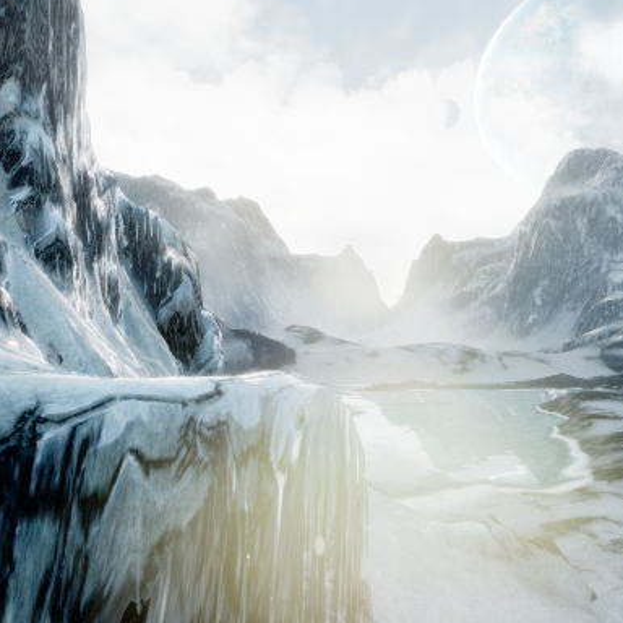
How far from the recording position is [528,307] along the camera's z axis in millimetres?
62580

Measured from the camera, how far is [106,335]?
7.11 meters

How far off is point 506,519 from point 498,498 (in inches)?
58.7

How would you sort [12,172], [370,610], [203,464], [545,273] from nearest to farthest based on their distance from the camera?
1. [203,464]
2. [370,610]
3. [12,172]
4. [545,273]

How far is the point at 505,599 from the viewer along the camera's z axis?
460 centimetres

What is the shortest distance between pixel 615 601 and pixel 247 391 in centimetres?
549

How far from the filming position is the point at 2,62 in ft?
22.6

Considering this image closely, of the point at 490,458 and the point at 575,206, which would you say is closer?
the point at 490,458

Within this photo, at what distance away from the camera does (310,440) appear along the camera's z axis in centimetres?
201

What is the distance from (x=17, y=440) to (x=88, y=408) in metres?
0.18

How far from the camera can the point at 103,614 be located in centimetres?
132

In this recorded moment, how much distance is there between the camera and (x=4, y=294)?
4.28 metres

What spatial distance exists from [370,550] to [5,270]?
439cm

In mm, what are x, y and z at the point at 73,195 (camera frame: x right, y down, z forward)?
(-3104, -1524, 7626)

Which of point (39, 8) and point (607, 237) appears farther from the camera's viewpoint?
point (607, 237)

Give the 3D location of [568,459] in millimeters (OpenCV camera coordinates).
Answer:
(7183, 4155, 13375)

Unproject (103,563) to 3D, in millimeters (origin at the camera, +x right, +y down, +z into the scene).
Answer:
(-505, 630, 1348)

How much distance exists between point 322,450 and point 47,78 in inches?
281

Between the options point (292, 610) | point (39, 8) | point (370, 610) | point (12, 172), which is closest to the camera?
point (292, 610)

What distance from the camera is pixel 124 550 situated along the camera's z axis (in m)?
1.36

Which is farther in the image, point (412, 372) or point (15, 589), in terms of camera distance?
point (412, 372)

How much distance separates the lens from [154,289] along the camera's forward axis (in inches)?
371

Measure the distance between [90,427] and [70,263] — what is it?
5656mm
